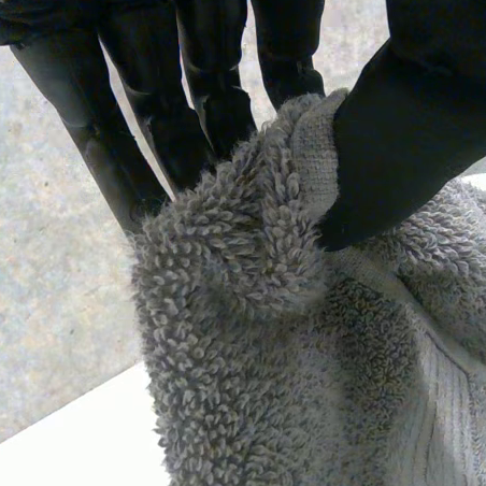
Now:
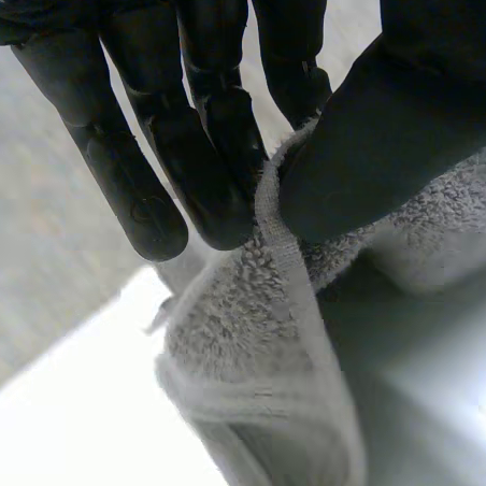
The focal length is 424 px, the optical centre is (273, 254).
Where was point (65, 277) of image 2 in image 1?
out of view
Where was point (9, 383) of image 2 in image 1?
out of view
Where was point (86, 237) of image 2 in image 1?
[24, 353]
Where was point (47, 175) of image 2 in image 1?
[0, 296]
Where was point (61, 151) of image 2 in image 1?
[18, 276]
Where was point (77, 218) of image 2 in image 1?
[20, 336]
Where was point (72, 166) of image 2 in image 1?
[25, 289]
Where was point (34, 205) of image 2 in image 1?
out of view
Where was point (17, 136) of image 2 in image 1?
out of view
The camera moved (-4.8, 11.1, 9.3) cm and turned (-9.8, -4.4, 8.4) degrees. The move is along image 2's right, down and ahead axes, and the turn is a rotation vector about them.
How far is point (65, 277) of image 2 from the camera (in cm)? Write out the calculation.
Same point in image 1: out of view, so can't triangulate
Depth by eye ≈ 58.2 cm
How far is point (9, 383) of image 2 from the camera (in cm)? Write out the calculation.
Same point in image 1: out of view, so can't triangulate
Depth by eye ≈ 57.9 cm
